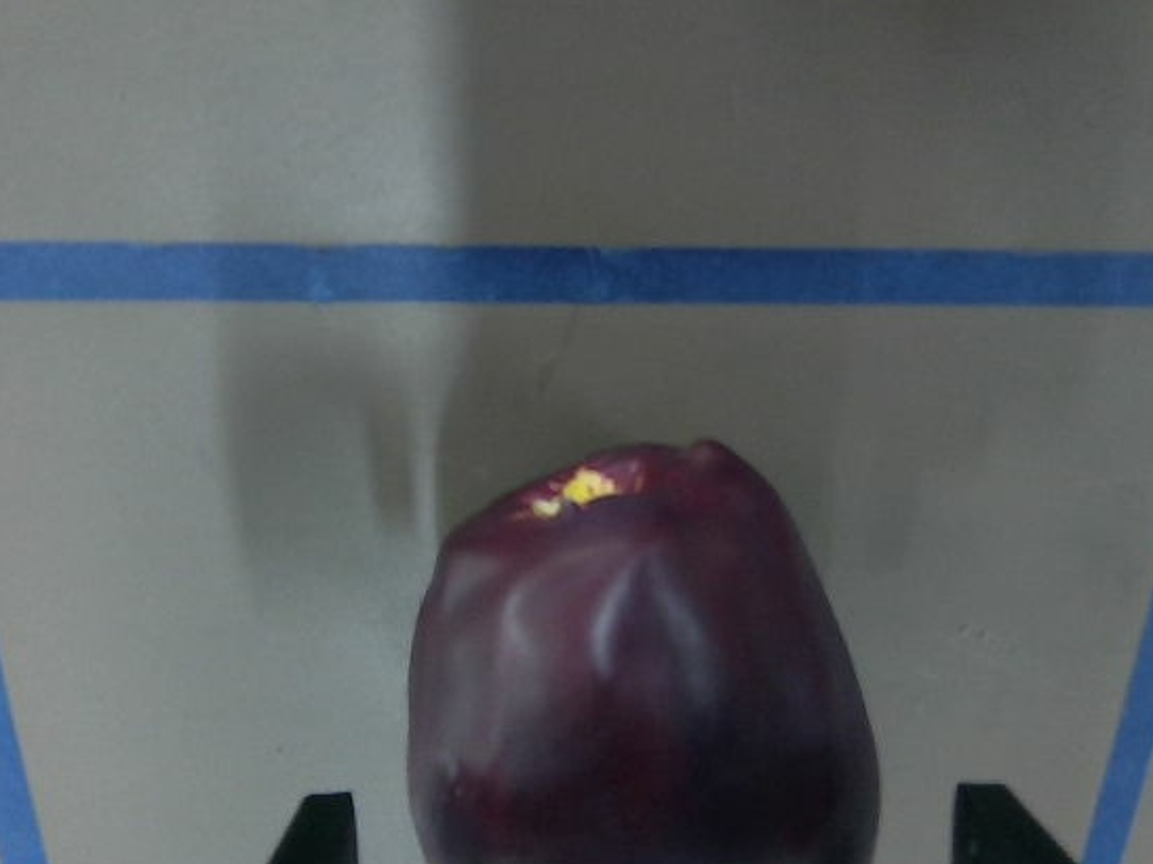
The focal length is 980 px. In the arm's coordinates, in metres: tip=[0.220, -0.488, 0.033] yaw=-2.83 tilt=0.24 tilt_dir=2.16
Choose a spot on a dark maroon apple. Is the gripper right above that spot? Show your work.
Dark maroon apple: at (643, 751)
Where the gripper would land: (648, 809)
Offset right in the image: about -0.004 m
Offset up in the image: about 0.027 m
Image right, in the arm's axes = (cos(yaw), sin(yaw)) = (cos(-2.83), sin(-2.83)) = (-0.952, -0.307)
Image up, in the arm's axes = (-sin(yaw), cos(yaw)) = (0.307, -0.952)
Move = offset right * image right + offset up * image up = -0.004 * (-0.952, -0.307) + 0.027 * (0.307, -0.952) = (0.012, -0.024) m
Target = tip + move = (0.220, -0.488) + (0.012, -0.024) = (0.232, -0.512) m
Length of the move = sqrt(0.012^2 + (-0.024)^2) = 0.027 m
Lined up (within 0.02 m)? 0.027 >= 0.02, so no
